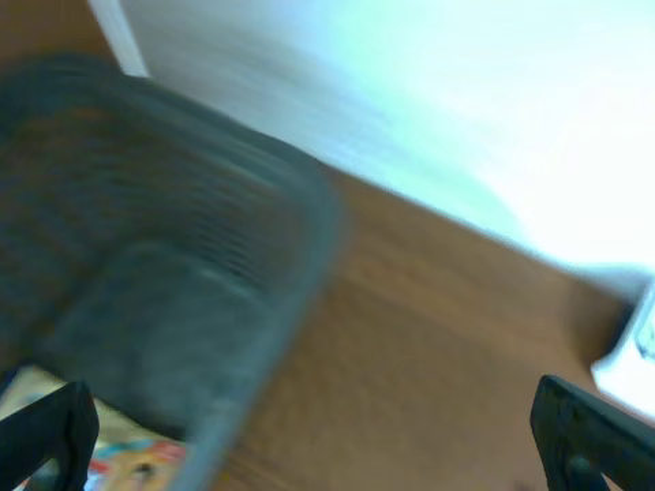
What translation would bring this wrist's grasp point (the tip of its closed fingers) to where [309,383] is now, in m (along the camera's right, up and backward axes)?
(-0.018, -0.121, -0.400)

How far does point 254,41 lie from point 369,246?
27.4 cm

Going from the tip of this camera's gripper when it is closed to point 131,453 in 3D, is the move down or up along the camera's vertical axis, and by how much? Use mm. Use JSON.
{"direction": "down", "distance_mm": 167}

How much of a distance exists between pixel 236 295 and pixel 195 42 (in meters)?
0.305

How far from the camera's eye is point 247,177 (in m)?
0.572

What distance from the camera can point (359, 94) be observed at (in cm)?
51.2

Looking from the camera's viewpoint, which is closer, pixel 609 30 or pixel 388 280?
pixel 609 30

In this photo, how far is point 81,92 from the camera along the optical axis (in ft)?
1.824

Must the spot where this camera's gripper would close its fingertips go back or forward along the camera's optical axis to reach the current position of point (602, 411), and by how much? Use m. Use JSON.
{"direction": "back", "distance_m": 0.020}

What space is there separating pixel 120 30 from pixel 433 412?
23.35 inches

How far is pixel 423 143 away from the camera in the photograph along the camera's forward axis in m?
0.548

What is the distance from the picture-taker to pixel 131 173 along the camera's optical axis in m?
0.581

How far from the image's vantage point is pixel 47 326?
49.3cm

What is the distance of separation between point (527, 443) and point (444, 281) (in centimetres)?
19.6

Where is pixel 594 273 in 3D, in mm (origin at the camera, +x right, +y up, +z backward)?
(329, -35, -549)

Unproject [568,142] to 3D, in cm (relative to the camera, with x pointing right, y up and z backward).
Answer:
(25.4, 10.9, -47.0)

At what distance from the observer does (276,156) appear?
1.893 ft

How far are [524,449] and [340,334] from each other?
231 millimetres

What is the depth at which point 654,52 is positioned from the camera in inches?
14.15

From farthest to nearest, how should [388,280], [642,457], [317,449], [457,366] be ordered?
[388,280], [457,366], [317,449], [642,457]

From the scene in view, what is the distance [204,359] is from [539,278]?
40.9cm

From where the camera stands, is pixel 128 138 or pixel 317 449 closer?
pixel 317 449

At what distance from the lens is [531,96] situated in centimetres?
43.4

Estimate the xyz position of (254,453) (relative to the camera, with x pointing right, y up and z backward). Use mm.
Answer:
(-78, -221, -467)

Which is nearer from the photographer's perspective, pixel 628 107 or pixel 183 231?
pixel 628 107

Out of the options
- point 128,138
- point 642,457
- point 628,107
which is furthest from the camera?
point 128,138

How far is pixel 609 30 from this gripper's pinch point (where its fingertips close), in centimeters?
40.3
